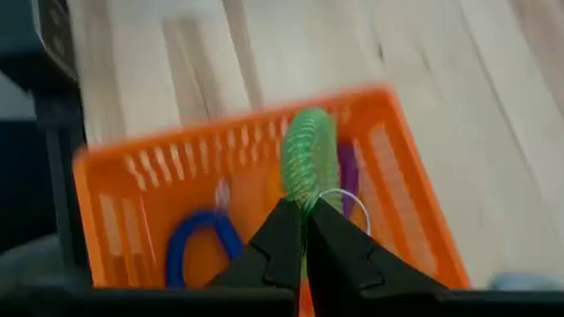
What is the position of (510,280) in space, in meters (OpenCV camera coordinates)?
(0.141, 0.076, 0.237)

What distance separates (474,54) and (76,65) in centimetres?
27.2

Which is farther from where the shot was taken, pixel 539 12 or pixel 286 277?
pixel 539 12

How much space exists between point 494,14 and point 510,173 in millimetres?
127

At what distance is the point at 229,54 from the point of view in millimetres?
242

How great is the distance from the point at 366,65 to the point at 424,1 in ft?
0.25

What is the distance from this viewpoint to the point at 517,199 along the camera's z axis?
0.25 metres

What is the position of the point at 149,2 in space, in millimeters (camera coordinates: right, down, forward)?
(-88, -103, 241)

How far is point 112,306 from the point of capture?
0.04 meters

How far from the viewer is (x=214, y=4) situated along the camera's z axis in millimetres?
249

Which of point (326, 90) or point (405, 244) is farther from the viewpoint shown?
point (326, 90)

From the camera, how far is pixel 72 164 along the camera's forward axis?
20.7 cm

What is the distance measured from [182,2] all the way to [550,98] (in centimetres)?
27.3

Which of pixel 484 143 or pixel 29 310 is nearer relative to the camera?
pixel 29 310

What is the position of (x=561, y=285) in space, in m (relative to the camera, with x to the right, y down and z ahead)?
(0.176, 0.080, 0.242)

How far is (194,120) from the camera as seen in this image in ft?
0.74

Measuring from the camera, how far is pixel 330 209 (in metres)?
0.10

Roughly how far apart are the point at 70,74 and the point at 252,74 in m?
0.11

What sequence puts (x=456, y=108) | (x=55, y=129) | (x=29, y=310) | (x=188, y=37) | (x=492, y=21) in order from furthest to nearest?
1. (x=492, y=21)
2. (x=456, y=108)
3. (x=188, y=37)
4. (x=55, y=129)
5. (x=29, y=310)

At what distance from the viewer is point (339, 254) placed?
0.07 m

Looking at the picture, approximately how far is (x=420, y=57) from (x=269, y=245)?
23.5 cm

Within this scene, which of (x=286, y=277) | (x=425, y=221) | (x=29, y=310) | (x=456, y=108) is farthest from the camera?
(x=456, y=108)

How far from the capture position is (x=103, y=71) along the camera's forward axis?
0.733 ft
